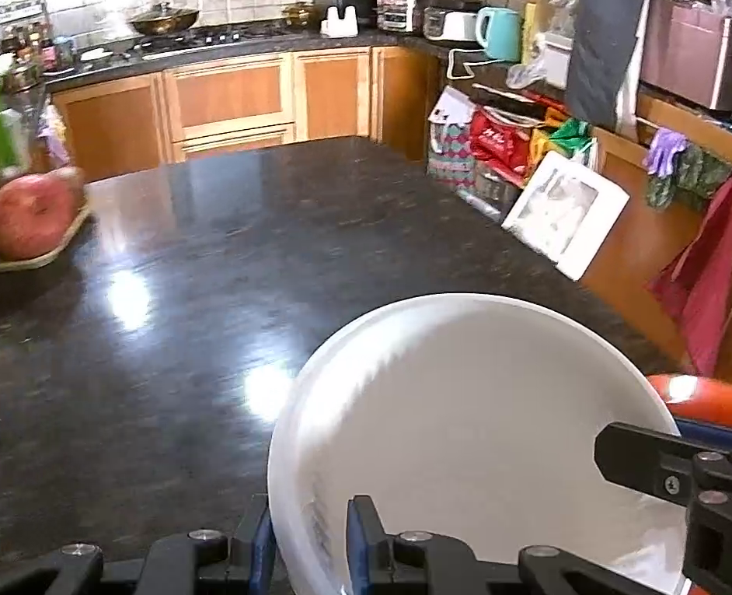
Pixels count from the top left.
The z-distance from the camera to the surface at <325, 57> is 261.5 cm.
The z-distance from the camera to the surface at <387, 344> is 18.2 cm.
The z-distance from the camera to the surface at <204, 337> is 40.2 cm.
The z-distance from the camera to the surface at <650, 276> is 163.2 cm.
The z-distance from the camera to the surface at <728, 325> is 142.0 cm.
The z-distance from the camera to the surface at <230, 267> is 48.4 cm.
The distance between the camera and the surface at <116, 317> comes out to 42.0 cm.
